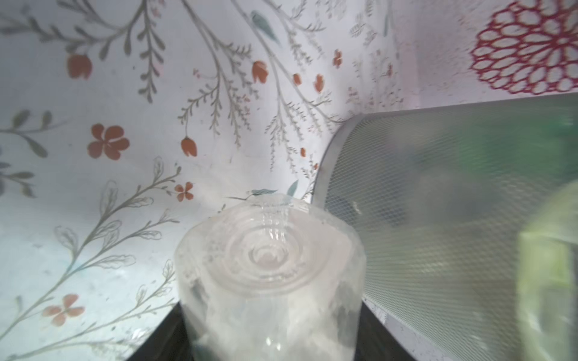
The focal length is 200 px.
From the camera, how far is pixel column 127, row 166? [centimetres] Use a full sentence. Pixel column 127, row 166 lies at roughly 10.7 centimetres from the camera.
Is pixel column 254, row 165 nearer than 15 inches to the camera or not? yep
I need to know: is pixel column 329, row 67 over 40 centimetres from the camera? nope
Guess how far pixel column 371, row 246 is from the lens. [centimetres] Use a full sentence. The distance between the lens and pixel column 371, row 246 is 17.7 centimetres.
